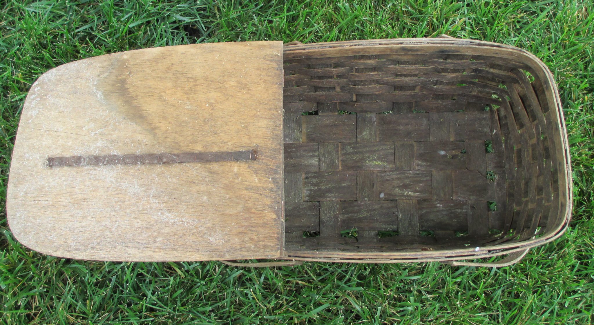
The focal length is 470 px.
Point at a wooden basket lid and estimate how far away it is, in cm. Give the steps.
Pixel: (145, 129)
Opposite edges: (9, 186), (280, 129)
Size in the image = √((280 - 9)² + (186 - 129)²) = 277 px
Actual size ≈ 23.9 cm
Distance from the camera = focal length · actual size / size in the image = 470 · 23.9 / 277 = 40.6 cm
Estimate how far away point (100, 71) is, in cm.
42.7
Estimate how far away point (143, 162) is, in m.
0.404
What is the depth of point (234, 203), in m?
0.398
